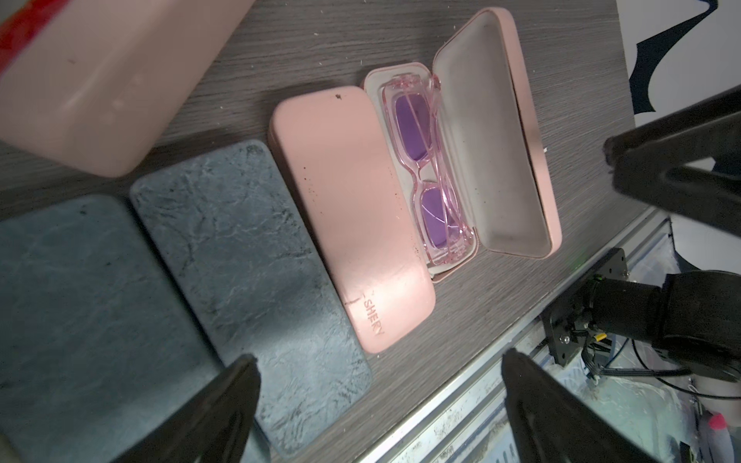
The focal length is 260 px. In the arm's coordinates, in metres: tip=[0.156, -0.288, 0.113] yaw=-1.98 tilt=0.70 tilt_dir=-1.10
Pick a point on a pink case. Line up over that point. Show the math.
Pink case: pixel (328, 142)
Going straight down, the gripper lands at: (325, 322)
Error right in the image ≈ 0.001 m
Error up in the image ≈ 0.100 m
Image right, in the arm's axes = (cos(yaw), sin(yaw)) = (cos(-1.98), sin(-1.98)) = (-0.398, -0.917)
Image up, in the arm's axes = (-sin(yaw), cos(yaw)) = (0.917, -0.398)
Move = error right × image right + error up × image up = 0.001 × (-0.398, -0.917) + 0.100 × (0.917, -0.398) = (0.091, -0.041) m
Target = tip + move = (0.156, -0.288) + (0.091, -0.041) = (0.247, -0.329) m
Distance to move = √(0.091² + (-0.041)²) = 0.100 m
Lined up before the move (within 0.02 m)? 0.100 ≥ 0.02, so no
